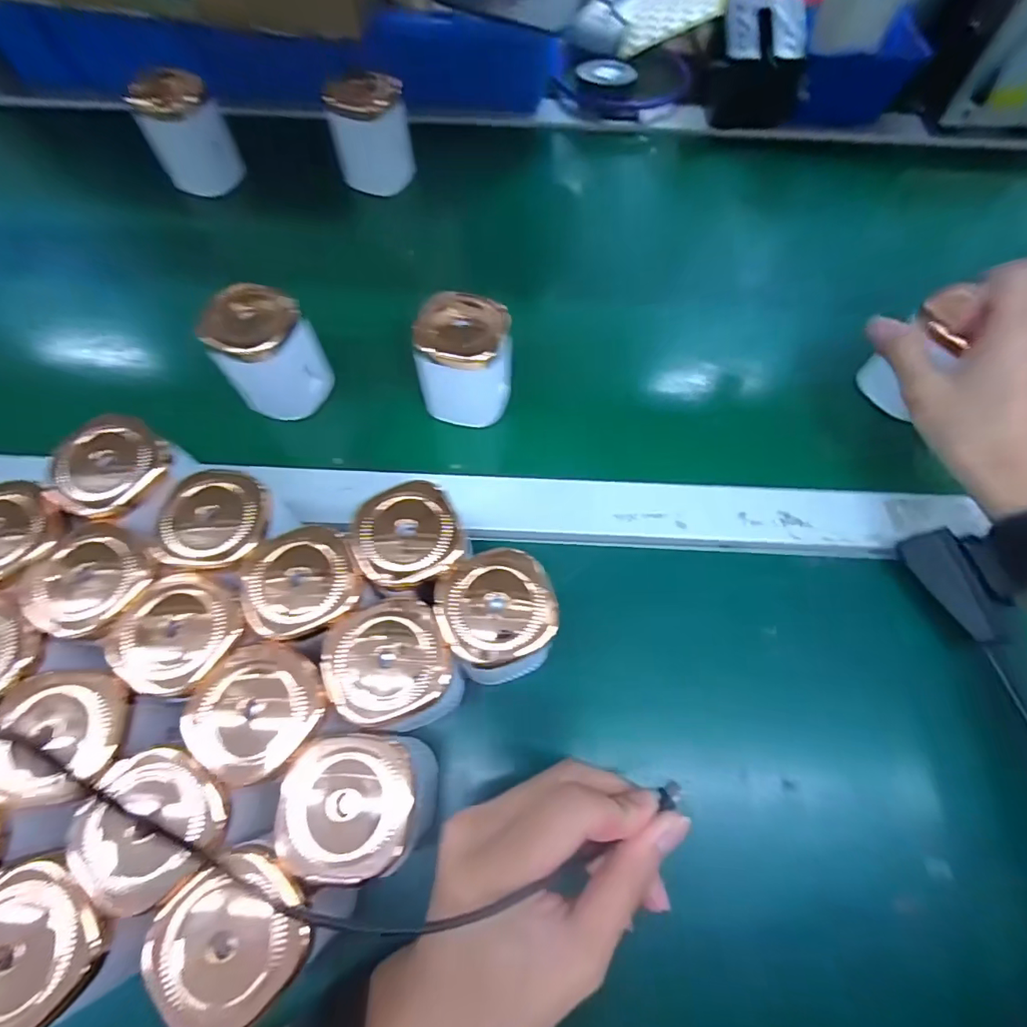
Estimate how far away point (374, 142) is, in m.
0.422
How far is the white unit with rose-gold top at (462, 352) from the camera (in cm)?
34.0
